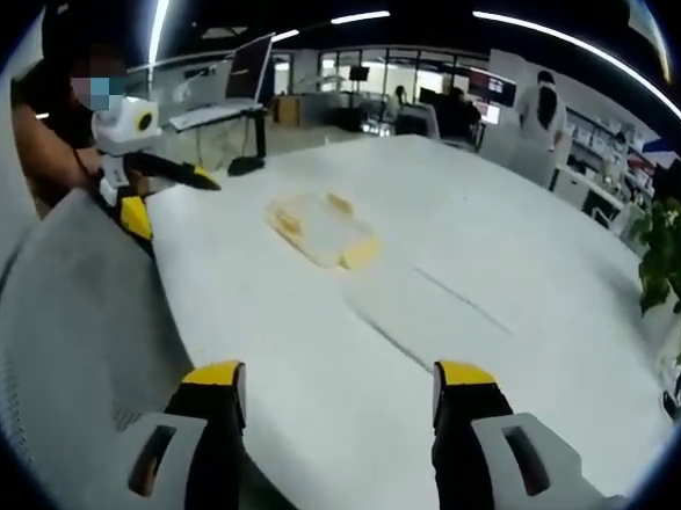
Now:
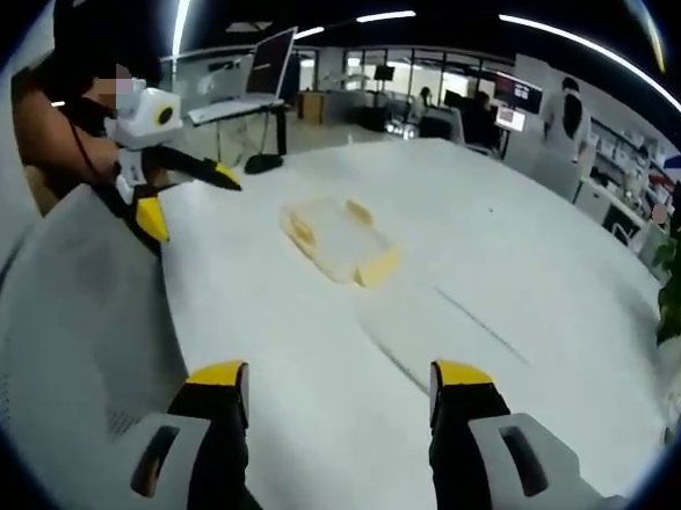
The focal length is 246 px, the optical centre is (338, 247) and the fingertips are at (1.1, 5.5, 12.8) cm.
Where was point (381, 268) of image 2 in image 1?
[364, 252]
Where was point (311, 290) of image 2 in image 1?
[299, 275]
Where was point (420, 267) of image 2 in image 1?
[400, 250]
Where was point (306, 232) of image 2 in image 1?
[293, 224]
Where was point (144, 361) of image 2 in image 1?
[145, 354]
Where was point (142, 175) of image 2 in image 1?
[124, 177]
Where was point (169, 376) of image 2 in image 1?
[171, 367]
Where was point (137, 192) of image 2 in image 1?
[121, 193]
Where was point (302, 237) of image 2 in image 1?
[288, 229]
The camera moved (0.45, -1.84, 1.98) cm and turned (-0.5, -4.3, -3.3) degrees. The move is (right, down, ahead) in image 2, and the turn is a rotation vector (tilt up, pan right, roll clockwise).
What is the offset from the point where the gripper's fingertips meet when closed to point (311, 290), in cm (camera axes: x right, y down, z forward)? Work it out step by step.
Same point in image 1: (299, 275)
Lens distortion: small
Corrected for the turn = (299, 275) rotated by (0.5, 4.3, 3.3) degrees = (316, 271)
Parallax in y = 271 - 290 = -19 px
Pixels from centre = 271 - 247 = 24 px
Depth = (focal length * move down - pixels from centre * move ahead) / parallax = (246 * (-1.84) - 24 * 1.98) / (-19) = (-452.64 - 47.52) / (-19) = -500.16 / (-19) = 26.3 cm
Right of the camera = (x - centre x) * depth / focal length = (311 - 338) * 26.3 / 246 = -2.9 cm
Down from the camera = (y - centre y) * depth / focal length = (290 - 247) * 26.3 / 246 = 4.6 cm
Offset = (right, down, depth) - fingertips = (-2.9, 4.6, 26.3) - (1.1, 5.5, 12.8) = (-4.0, -0.9, 13.5) cm
If I closed now, would that point be between the fingertips? no
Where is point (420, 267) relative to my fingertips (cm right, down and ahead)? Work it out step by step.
Same point in image 1: (400, 250)
Lens distortion: small
Corrected for the turn = (400, 250) rotated by (0.5, 4.3, 3.3) degrees = (420, 252)
Parallax in y = 252 - 267 = -15 px
Pixels from centre = 252 - 247 = 5 px
Depth = (focal length * move down - pixels from centre * move ahead) / parallax = (246 * (-1.84) - 5 * 1.98) / (-15) = (-452.64 - 9.9) / (-15) = -462.54 / (-15) = 30.8 cm
Right of the camera: about 10.8 cm
Down from the camera: about 2.5 cm
Offset = (right, down, depth) - fingertips = (10.8, 2.5, 30.8) - (1.1, 5.5, 12.8) = (9.7, -3.0, 18.0) cm
If I closed now, would that point be between the fingertips? no
